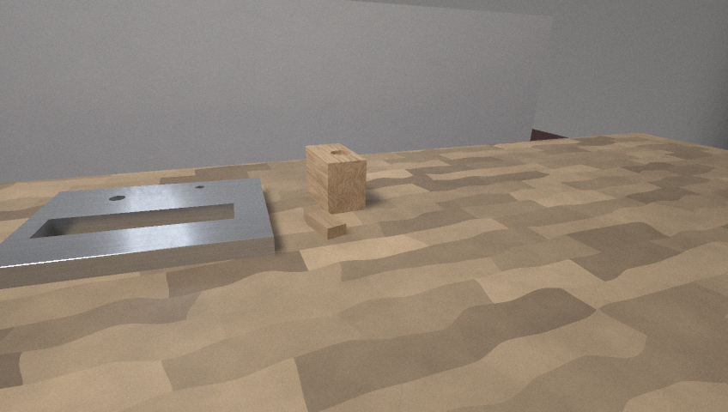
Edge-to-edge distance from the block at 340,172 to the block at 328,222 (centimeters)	1.2
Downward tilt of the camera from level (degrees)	22
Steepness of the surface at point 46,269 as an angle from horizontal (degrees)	90
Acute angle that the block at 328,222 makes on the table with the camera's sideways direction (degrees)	54
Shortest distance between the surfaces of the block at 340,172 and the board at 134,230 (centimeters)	5.3
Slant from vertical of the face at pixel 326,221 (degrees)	89
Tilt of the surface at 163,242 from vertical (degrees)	90
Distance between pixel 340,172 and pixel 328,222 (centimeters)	6.0
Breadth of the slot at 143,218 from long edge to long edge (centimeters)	3.8
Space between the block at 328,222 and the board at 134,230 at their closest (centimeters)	3.5
